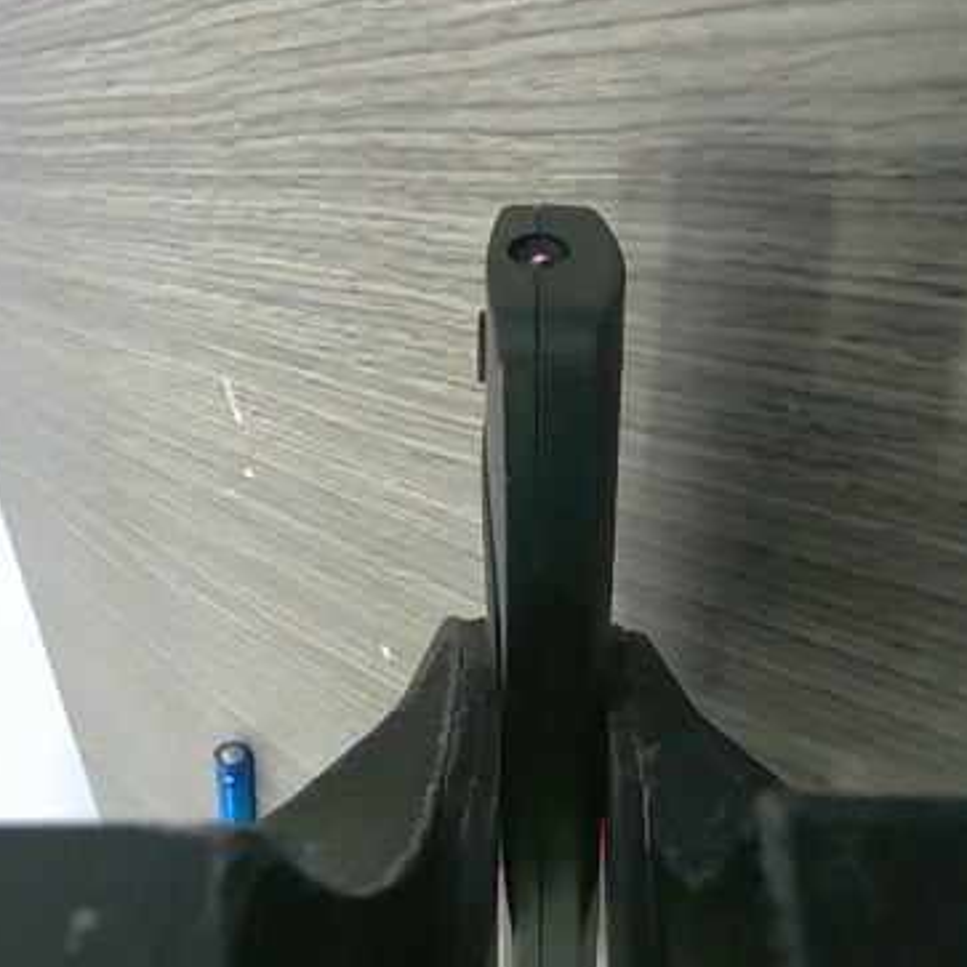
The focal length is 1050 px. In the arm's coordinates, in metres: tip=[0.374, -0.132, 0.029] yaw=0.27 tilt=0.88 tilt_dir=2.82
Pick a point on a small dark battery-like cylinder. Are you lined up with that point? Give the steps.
Small dark battery-like cylinder: at (235, 760)
Spot straight below the gripper: (612, 622)
Offset right in the image ~ -0.152 m
Offset up in the image ~ -0.110 m
Image right, in the arm's axes = (cos(yaw), sin(yaw)) = (cos(0.27), sin(0.27)) = (0.964, 0.267)
Image up, in the arm's axes = (-sin(yaw), cos(yaw)) = (-0.267, 0.964)
Move = offset right * image right + offset up * image up = -0.152 * (0.964, 0.267) + (-0.110) * (-0.267, 0.964) = (-0.117, -0.147) m
Target = tip + move = (0.374, -0.132) + (-0.117, -0.147) = (0.257, -0.279) m
Length of the move = sqrt((-0.117)**2 + (-0.147)**2) = 0.188 m
Lined up (within 0.02 m)? 0.188 >= 0.02, so no
